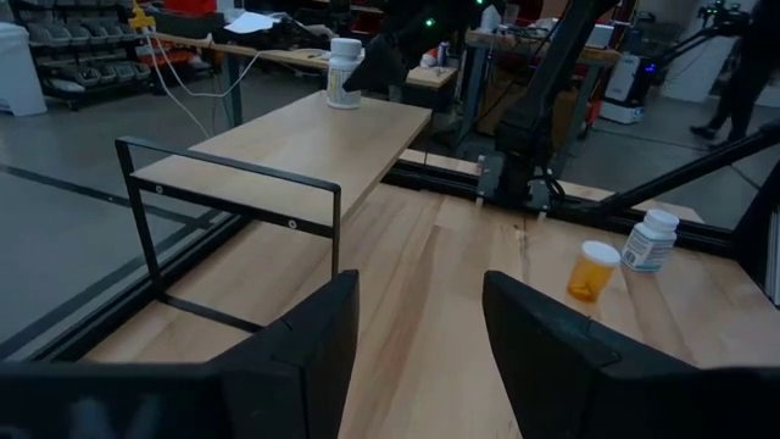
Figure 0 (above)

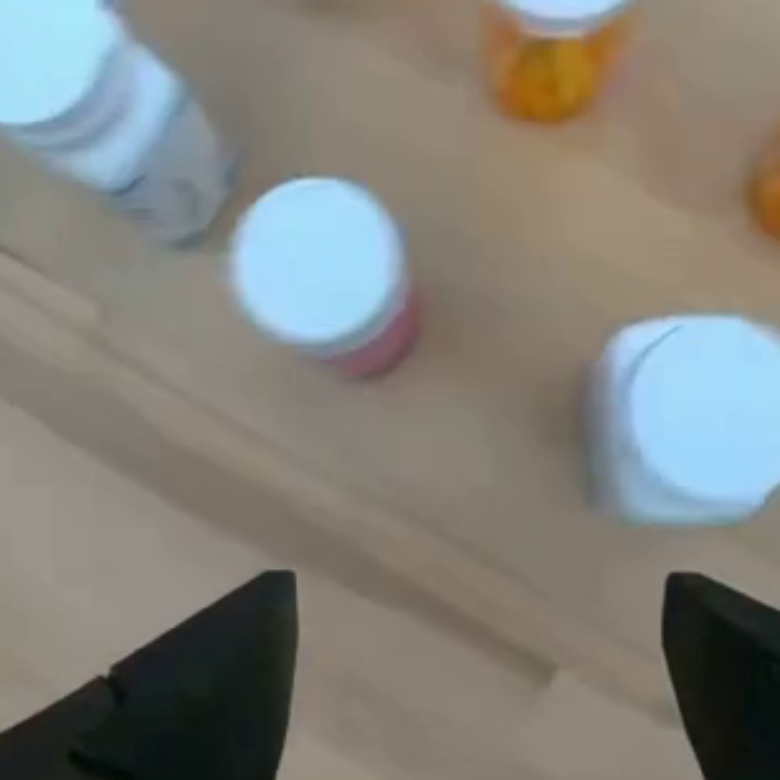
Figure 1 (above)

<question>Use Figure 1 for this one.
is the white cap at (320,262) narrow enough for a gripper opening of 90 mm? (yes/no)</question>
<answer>yes</answer>
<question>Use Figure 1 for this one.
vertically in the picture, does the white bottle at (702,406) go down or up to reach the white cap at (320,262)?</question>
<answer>up</answer>
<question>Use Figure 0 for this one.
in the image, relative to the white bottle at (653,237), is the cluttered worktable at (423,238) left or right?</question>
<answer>left</answer>
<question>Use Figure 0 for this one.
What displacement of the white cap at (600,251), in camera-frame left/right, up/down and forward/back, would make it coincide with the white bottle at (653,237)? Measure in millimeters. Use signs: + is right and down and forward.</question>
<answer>[+108, -15, +62]</answer>
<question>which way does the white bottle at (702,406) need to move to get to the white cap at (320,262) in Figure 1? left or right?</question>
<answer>left</answer>
